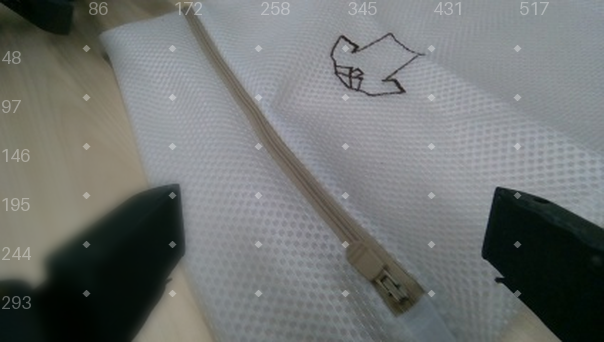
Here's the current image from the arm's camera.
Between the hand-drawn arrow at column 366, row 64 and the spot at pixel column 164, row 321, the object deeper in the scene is the hand-drawn arrow at column 366, row 64.
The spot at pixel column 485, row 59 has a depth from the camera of 21cm.
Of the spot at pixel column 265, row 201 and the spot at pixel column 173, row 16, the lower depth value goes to the spot at pixel column 265, row 201.
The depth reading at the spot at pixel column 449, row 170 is 16cm.
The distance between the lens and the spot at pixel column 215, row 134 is 19cm.
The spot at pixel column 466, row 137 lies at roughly 17cm from the camera.
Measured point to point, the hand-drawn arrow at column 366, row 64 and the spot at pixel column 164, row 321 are 19cm apart.
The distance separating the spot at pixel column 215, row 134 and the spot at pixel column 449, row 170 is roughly 13cm.
